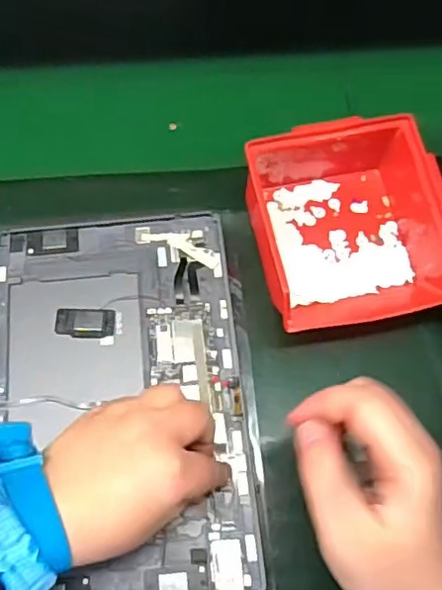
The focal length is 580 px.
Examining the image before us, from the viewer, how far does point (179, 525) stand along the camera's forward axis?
35.3 cm

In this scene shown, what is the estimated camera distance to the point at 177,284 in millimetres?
409

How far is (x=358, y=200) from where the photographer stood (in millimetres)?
460

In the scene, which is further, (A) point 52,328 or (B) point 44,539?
(A) point 52,328

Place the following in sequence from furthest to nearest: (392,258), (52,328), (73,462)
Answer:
(392,258), (52,328), (73,462)

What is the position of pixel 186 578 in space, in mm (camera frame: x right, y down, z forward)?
(-21, 167, 340)

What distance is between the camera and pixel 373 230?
1.487ft

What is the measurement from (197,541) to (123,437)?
0.100 m

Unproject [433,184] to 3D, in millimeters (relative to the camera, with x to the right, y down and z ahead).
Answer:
(141, -73, 398)

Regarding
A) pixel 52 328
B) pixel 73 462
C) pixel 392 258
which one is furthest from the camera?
pixel 392 258

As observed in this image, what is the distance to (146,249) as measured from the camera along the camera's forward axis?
1.374ft

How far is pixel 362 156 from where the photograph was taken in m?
0.473

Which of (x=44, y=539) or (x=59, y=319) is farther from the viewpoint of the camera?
(x=59, y=319)

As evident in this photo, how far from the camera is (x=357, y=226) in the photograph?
0.453m

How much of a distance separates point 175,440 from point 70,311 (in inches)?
5.46

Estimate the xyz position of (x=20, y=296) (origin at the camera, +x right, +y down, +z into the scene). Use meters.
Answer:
(-0.142, 0.001, 0.403)

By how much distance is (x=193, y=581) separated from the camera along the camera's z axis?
34.0 centimetres

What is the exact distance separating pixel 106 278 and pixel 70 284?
2.5 cm

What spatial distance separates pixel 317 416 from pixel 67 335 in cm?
19.3

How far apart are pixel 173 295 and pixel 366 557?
212mm

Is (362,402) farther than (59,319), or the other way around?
(59,319)

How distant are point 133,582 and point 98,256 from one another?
215 mm

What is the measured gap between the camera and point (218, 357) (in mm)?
391
